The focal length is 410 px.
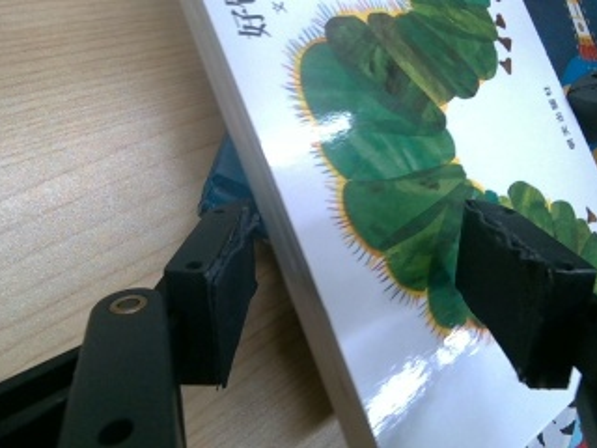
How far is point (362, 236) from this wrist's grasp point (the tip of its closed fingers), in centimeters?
1.4

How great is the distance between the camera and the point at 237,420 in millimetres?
119

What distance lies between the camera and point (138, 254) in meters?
0.118

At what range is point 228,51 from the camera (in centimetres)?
9.4

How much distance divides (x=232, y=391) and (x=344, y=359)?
0.053 m

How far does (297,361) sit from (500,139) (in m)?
0.097

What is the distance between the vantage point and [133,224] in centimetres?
11.9

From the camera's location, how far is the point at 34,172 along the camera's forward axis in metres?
0.111

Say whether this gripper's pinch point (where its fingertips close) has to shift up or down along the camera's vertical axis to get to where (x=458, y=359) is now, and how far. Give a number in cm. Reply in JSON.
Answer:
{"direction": "down", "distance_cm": 2.8}

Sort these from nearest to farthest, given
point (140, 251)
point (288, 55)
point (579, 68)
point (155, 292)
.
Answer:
point (155, 292) → point (288, 55) → point (140, 251) → point (579, 68)

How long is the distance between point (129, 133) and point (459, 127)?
100 millimetres

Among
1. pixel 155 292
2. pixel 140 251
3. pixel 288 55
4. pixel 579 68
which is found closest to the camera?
pixel 155 292

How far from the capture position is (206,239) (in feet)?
0.255

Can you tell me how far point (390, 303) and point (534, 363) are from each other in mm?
37

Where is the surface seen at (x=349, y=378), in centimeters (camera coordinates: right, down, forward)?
(1.0, 3.1, 8.1)

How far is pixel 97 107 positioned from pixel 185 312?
3.21 inches

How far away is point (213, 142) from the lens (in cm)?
13.3

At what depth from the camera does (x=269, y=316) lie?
12.9cm

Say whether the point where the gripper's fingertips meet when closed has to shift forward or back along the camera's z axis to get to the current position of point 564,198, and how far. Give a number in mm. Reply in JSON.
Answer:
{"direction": "forward", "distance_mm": 22}

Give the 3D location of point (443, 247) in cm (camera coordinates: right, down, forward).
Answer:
(3.8, 0.6, 10.5)

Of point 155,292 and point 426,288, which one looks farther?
point 426,288

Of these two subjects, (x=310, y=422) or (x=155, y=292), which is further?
(x=310, y=422)

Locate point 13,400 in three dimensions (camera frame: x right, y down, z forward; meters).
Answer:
(-0.043, 0.027, 0.062)

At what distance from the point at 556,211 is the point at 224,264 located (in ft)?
0.378

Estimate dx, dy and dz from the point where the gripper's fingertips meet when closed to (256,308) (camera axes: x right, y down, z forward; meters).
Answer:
(-0.029, 0.020, 0.016)

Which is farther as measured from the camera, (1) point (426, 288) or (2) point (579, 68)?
(2) point (579, 68)

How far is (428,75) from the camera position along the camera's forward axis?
0.393ft
